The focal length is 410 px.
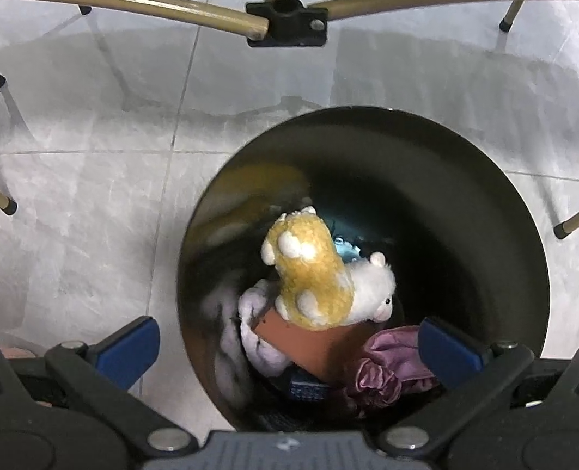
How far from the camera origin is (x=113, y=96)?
0.564 meters

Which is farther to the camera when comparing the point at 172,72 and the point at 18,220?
the point at 172,72

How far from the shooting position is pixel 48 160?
0.529 meters

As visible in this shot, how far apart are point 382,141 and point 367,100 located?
332 mm

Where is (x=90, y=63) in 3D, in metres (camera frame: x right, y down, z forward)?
(-0.339, -0.288, 0.586)

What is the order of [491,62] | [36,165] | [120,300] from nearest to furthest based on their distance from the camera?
[120,300], [36,165], [491,62]

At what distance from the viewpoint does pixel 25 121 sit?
1.809ft

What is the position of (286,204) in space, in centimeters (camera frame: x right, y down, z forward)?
(-0.2, -2.6, 34.5)

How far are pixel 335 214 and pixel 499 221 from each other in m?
0.152

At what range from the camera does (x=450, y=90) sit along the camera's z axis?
57.8cm

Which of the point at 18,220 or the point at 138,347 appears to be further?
the point at 18,220

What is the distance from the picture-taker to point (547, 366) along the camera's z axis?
82 millimetres

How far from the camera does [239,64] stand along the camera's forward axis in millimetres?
583

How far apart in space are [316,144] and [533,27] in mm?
712

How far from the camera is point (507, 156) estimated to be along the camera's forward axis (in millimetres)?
543

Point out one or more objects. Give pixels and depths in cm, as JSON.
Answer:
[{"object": "brown card", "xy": [309, 342], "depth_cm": 35.8}, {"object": "black round bin", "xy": [529, 294], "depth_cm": 22.0}, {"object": "yellow-and-white plush toy", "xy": [314, 277], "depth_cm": 32.0}]

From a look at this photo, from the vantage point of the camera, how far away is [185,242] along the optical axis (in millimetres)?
209

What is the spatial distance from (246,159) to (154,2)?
0.354 ft
